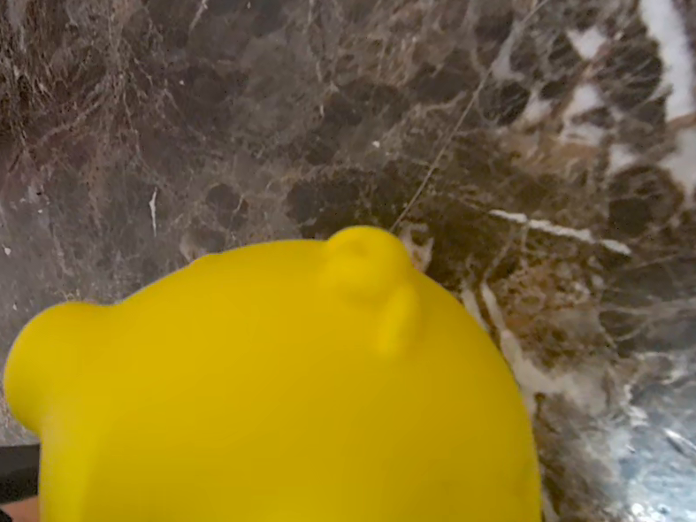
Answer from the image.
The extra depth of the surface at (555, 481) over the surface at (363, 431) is 62 mm.
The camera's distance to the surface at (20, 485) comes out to 143 mm.
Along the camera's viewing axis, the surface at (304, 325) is 99 mm out.
